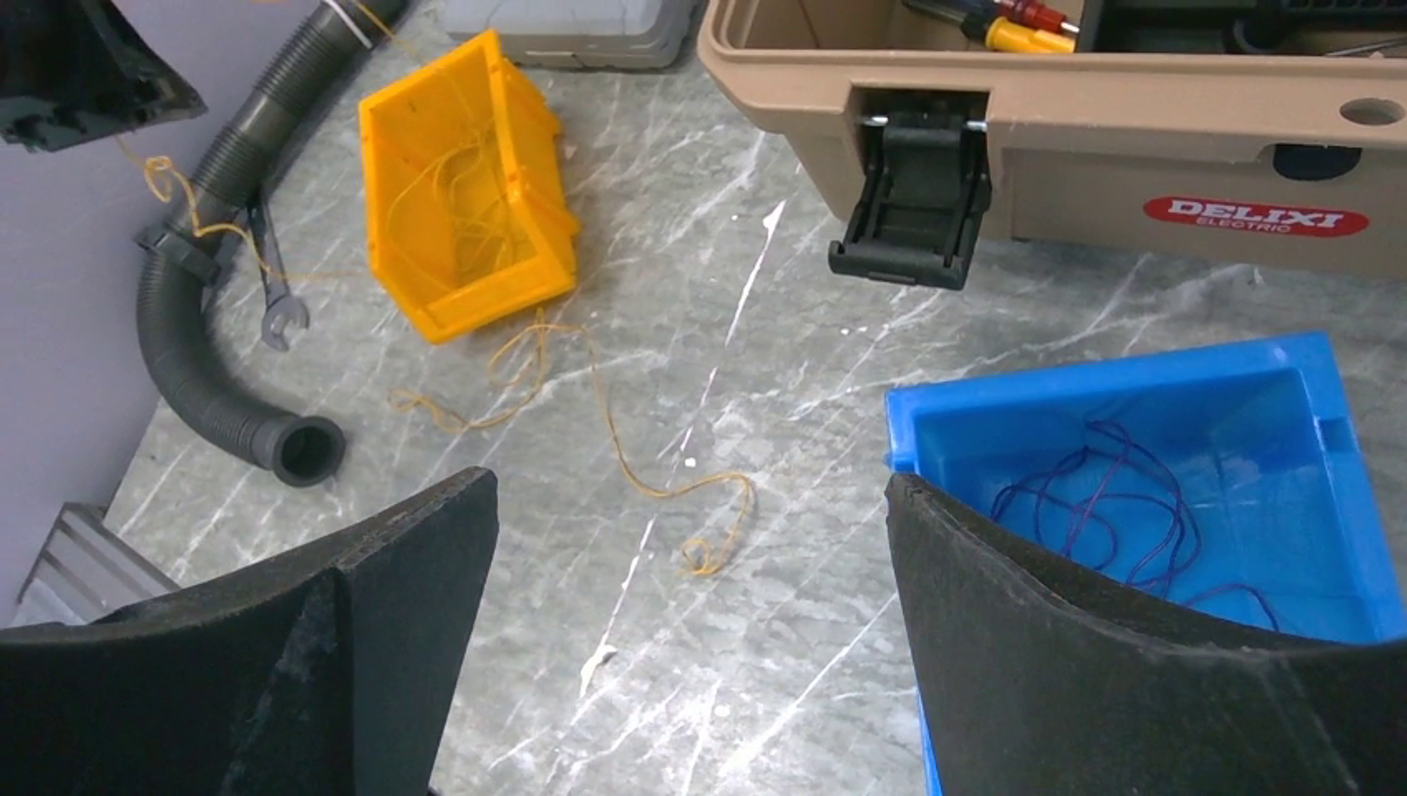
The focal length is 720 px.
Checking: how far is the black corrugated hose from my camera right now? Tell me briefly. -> Close to 51.6 centimetres.
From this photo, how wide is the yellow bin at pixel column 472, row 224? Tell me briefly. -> About 13.4 centimetres across.
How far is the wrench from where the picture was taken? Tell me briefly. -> It's about 60.4 centimetres away.
